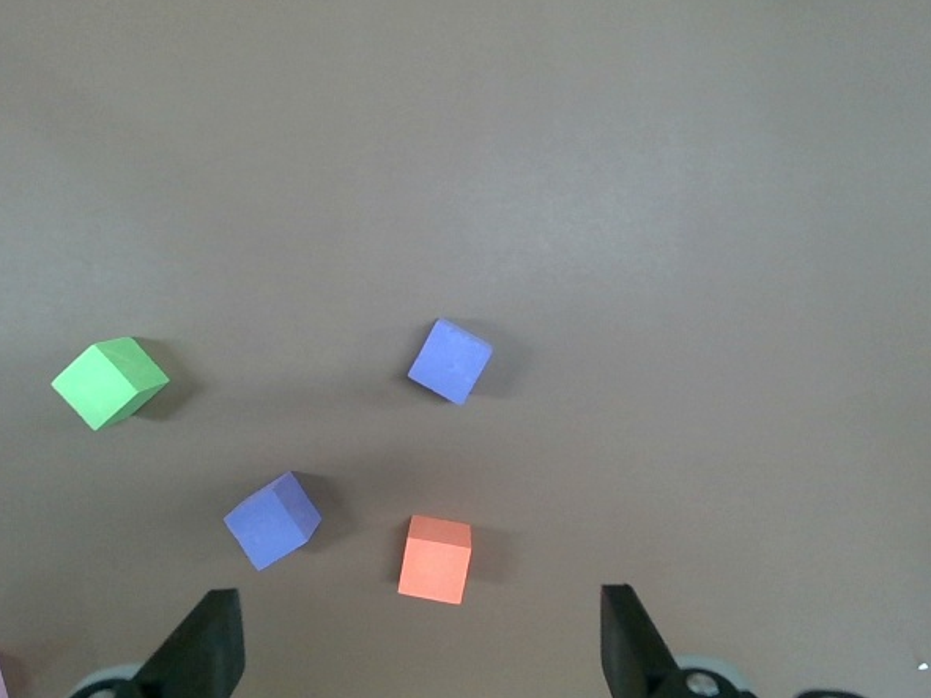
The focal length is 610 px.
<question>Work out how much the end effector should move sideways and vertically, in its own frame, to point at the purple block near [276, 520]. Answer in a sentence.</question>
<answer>It's 16.1 centimeters left and 12.6 centimeters down in the gripper's frame.</answer>
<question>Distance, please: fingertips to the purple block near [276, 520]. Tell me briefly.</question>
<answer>About 44.6 centimeters from the purple block near [276, 520].</answer>
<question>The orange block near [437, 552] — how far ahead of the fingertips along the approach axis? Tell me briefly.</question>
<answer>40.8 centimeters forward.</answer>
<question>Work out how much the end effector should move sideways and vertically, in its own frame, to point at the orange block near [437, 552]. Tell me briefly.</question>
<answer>The gripper should go 1.1 centimeters left and 16.2 centimeters down.</answer>
